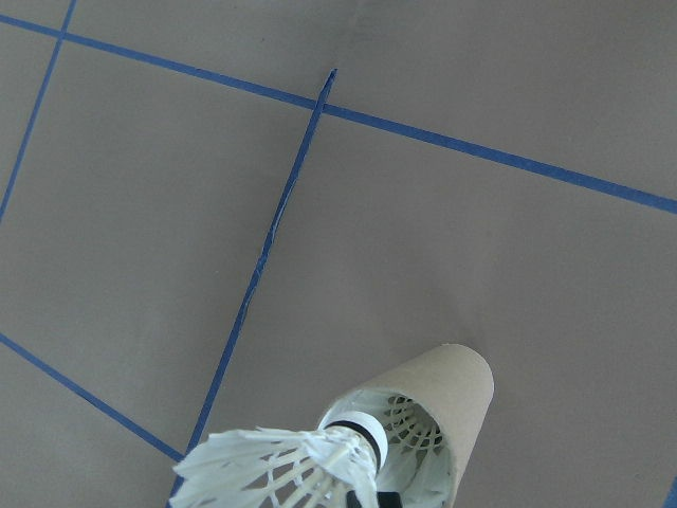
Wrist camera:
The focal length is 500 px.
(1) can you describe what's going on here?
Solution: a pale gripper with slotted, fin-like fingers is reaching in from the bottom of the view. next to it is a hollow off-white cylinder with a white mesh-like lining and something white with a black band at its opening. they're over a plain grey-brown surface crossed by blue lines.
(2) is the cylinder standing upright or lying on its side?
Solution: it looks like it's lying on its side, with its open end facing the gripper.
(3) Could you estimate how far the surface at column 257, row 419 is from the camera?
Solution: 50 centimetres.
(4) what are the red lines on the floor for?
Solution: the lines are blue, not red, and the photo doesn't show what they're for.
